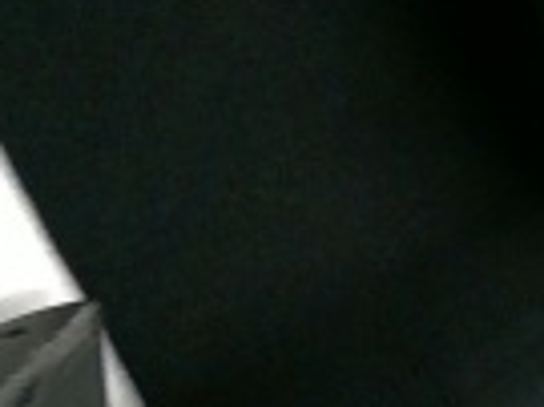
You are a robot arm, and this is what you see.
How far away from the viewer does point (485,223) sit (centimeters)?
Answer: 14.4
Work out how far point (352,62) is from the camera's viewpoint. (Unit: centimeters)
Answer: 14.0
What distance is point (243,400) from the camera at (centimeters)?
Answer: 11.2
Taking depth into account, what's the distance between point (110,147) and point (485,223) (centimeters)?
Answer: 6.4
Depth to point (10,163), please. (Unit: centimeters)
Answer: 10.9
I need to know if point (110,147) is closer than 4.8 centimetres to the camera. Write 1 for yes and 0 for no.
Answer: 0
